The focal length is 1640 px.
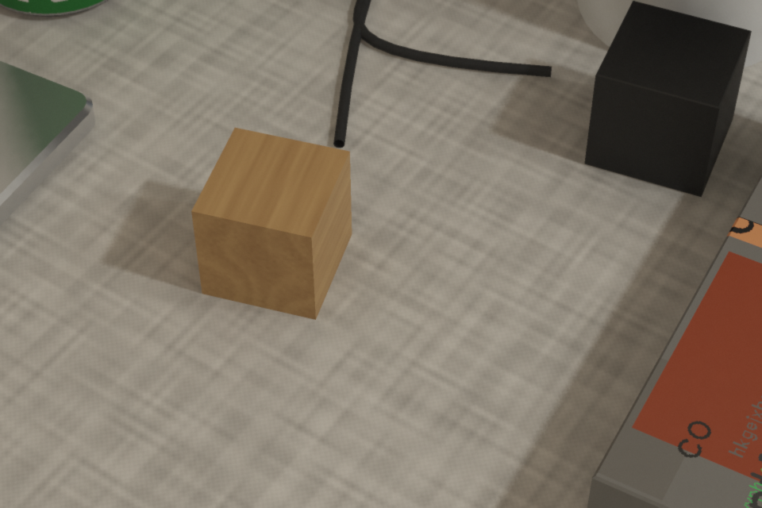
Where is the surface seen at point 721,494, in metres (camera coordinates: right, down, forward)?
(0.095, 0.067, 0.458)

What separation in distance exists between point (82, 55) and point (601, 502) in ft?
0.941

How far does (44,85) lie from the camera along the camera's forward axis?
23.93 inches

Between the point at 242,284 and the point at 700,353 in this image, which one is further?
the point at 242,284

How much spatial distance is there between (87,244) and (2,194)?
34mm

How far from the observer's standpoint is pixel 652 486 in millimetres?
460

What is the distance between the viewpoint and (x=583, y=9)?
25.52 inches

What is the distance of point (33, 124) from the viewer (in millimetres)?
594

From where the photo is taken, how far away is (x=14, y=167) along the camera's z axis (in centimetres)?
57.9

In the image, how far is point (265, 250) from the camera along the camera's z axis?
0.528 meters

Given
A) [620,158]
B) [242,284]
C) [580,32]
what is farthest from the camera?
[580,32]

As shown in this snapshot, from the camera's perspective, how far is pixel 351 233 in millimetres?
572

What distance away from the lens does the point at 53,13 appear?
25.46 inches

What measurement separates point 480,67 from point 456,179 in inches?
2.32

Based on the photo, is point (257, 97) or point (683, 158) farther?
point (257, 97)

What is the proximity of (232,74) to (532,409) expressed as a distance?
0.630 ft

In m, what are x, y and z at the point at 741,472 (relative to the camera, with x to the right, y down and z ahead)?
(0.102, 0.062, 0.463)
